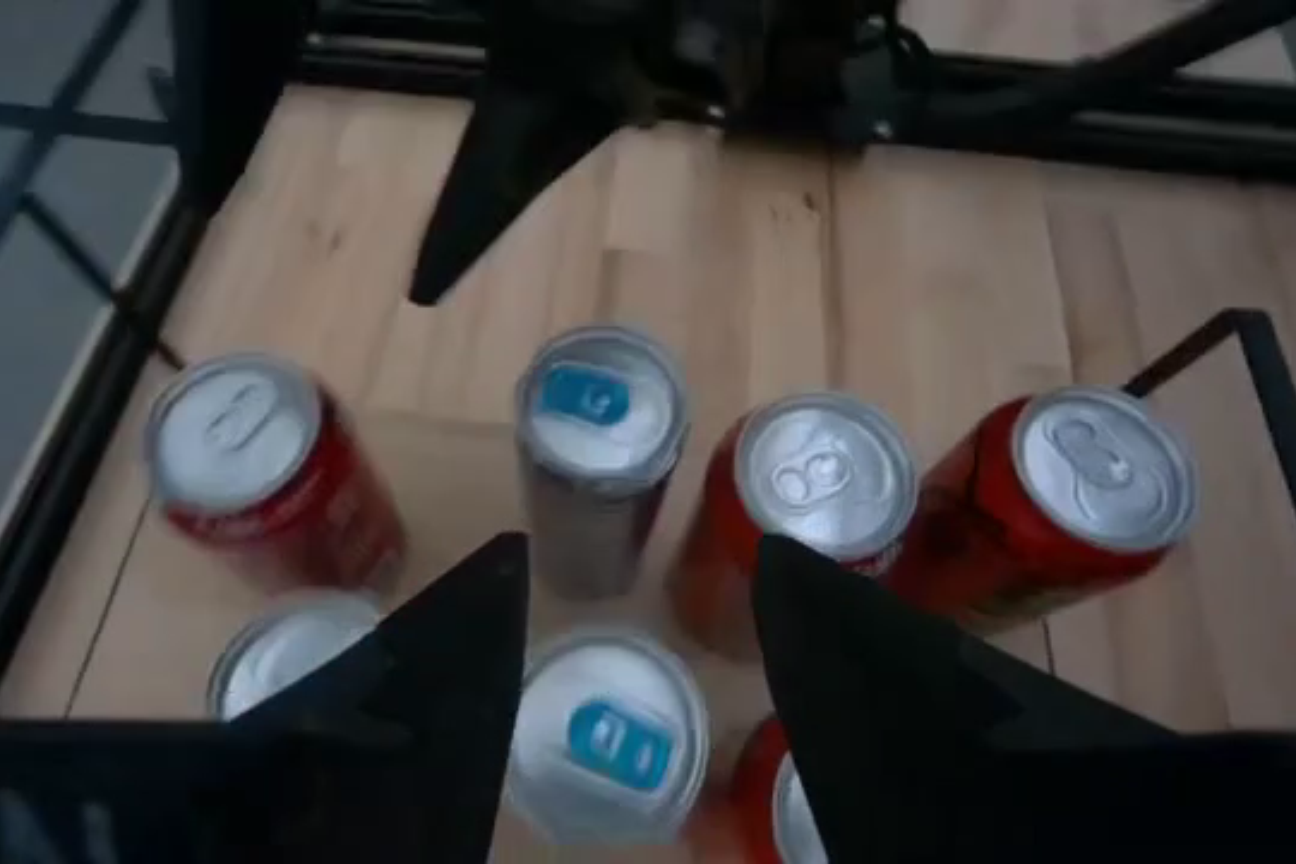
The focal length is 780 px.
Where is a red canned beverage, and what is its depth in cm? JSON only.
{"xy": [270, 490], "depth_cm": 23.1}
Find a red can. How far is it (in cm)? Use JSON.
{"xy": [807, 476], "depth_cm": 23.3}
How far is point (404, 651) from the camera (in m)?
0.07
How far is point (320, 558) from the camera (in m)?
0.27
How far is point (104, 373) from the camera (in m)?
0.42
